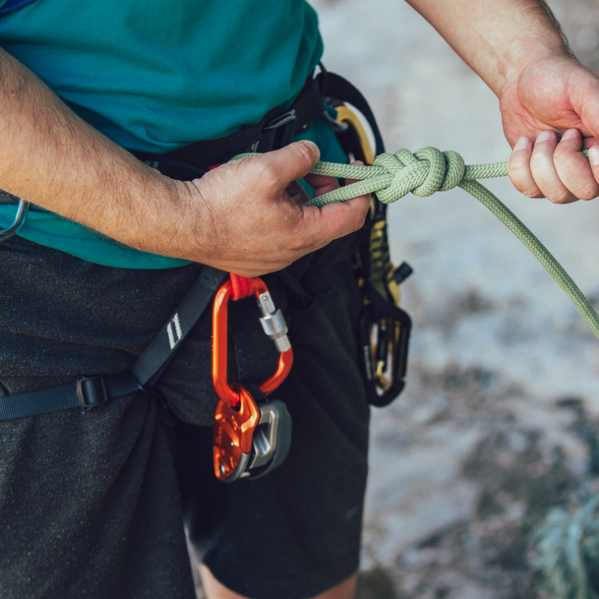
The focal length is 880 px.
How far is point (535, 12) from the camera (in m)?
0.80
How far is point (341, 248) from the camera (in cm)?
92.0
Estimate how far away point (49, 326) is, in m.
0.74
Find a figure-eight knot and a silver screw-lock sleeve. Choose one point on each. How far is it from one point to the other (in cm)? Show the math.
Figure-eight knot: pixel (397, 176), depth ≈ 74.1 cm
Silver screw-lock sleeve: pixel (273, 323), depth ≈ 80.1 cm
Gap across the image ≈ 16.5 cm
Depth gap = 80.1 - 74.1 = 6.0 cm
Straight-line distance = sqrt(gap across the image^2 + depth gap^2) = sqrt(16.5^2 + 6.0^2) = 17.6 cm
